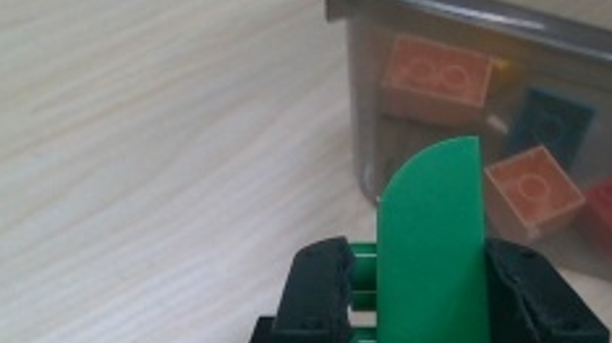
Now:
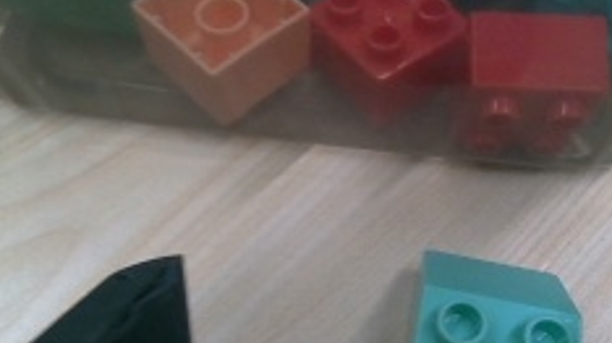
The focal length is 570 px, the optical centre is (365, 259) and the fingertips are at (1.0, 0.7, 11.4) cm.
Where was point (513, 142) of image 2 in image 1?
out of view
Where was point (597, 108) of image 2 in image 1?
out of view
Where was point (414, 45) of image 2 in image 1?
out of view
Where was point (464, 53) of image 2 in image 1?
out of view
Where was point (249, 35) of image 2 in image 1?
[548, 206]
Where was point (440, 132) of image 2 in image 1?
out of view
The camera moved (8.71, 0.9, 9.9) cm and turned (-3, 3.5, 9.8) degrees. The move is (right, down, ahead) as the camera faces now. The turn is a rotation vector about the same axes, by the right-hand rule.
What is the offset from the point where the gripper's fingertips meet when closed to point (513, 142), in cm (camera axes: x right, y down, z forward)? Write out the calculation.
Match in image 1: out of view, so can't triangulate
Depth ≈ 14.5 cm
Right of the camera = (x − centre x) × depth / focal length = (513 − 365) × 14.5 / 570 = 3.8 cm
Down from the camera = (y − centre y) × depth / focal length = (142 − 259) × 14.5 / 570 = -3.0 cm
From the fingertips = (right, down, depth) − fingertips = (3.8, -3.0, 14.5) − (1.0, 0.7, 11.4) = (2.8, -3.7, 3.1) cm
Would closing now pinch that exact spot? no
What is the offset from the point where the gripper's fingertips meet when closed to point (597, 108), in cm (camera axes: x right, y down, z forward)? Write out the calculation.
Match in image 1: out of view, so can't triangulate
Depth ≈ 13.0 cm
Right of the camera = (x − centre x) × depth / focal length = (597 − 365) × 13.0 / 570 = 5.3 cm
Down from the camera = (y − centre y) × depth / focal length = (108 − 259) × 13.0 / 570 = -3.4 cm
From the fingertips = (right, down, depth) − fingertips = (5.3, -3.4, 13.0) − (1.0, 0.7, 11.4) = (4.3, -4.1, 1.6) cm
Would closing now pinch that exact spot? no
